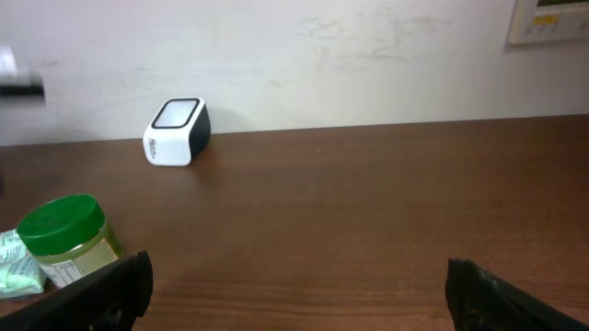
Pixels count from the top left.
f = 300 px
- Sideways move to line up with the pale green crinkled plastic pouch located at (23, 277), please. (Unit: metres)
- Left by 0.258 metres.
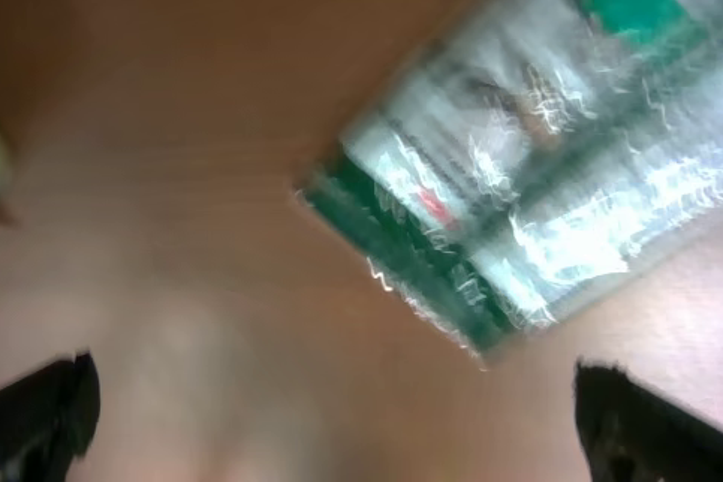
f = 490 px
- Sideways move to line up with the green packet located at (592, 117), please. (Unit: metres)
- Right by 0.115 metres.
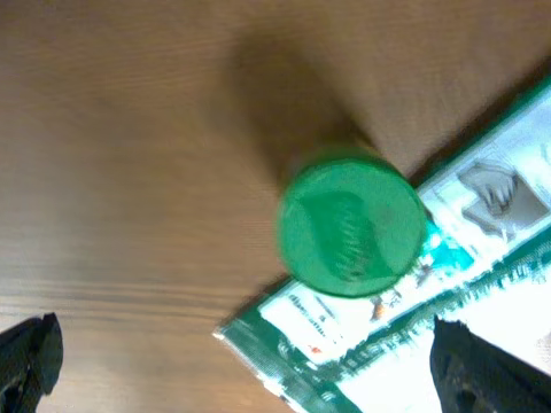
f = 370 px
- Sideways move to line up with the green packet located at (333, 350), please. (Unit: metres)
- Right by 0.069 metres.
